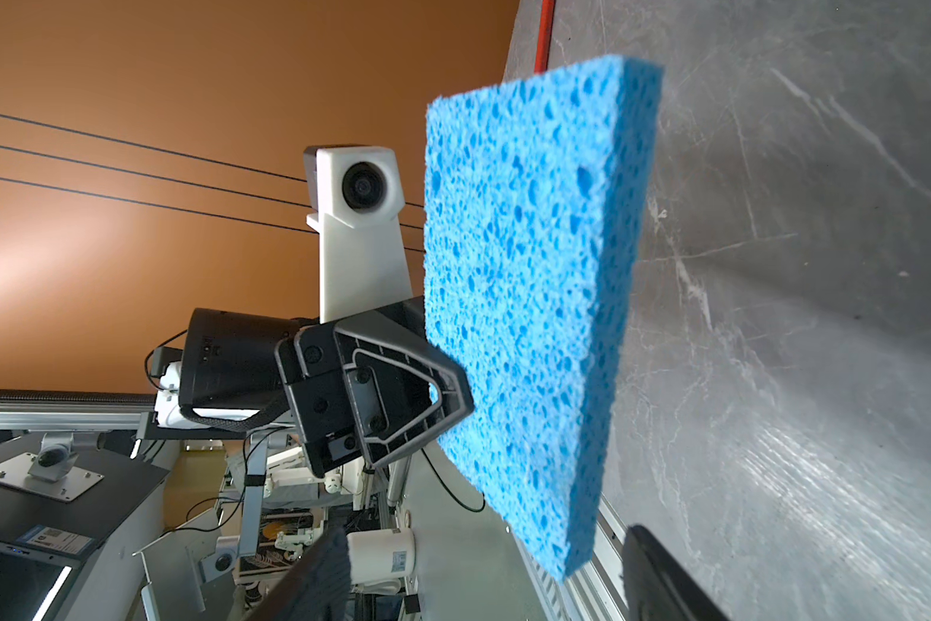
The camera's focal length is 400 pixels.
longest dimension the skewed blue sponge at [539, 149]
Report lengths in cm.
11.7 cm.
